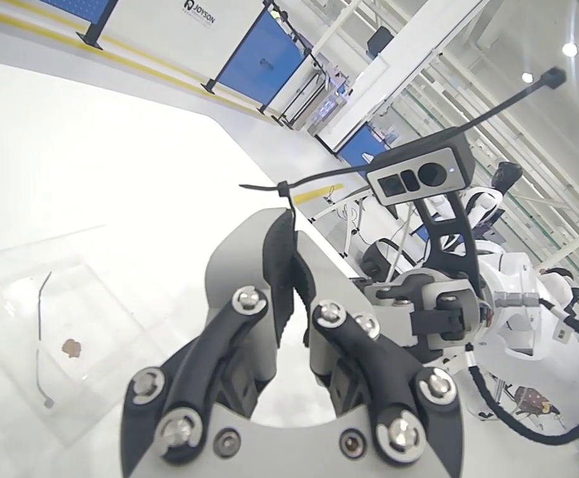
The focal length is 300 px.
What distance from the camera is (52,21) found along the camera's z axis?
164.3 cm

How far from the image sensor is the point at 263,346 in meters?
0.091

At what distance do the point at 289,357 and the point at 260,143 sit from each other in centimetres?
302.3

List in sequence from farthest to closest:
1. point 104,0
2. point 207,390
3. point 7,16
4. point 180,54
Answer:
1. point 180,54
2. point 104,0
3. point 7,16
4. point 207,390

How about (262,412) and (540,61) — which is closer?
(262,412)

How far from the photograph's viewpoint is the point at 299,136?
186.41 inches

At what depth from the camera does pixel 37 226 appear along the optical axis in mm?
245

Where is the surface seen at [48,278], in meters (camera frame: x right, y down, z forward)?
(-0.184, 0.031, 0.223)

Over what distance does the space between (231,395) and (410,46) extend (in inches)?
178.95

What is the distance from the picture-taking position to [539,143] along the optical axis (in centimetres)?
427.8

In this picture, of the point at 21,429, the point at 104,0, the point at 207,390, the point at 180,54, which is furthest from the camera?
the point at 180,54

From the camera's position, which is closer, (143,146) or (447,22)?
(143,146)

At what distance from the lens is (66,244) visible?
25.3cm

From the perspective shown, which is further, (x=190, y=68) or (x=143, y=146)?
(x=190, y=68)

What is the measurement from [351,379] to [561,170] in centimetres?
582.1

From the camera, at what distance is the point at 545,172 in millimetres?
4337

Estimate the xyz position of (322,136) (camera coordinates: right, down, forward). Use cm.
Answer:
(54.3, -166.4, 482.7)

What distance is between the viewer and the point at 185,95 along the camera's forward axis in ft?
8.213

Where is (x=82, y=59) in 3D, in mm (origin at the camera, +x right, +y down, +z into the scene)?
(-1224, -1059, 1676)

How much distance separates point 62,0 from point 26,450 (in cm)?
232.1

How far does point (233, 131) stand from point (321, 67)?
2386 millimetres

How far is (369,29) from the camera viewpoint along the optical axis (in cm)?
482.2

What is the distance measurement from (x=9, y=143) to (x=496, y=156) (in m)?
5.661
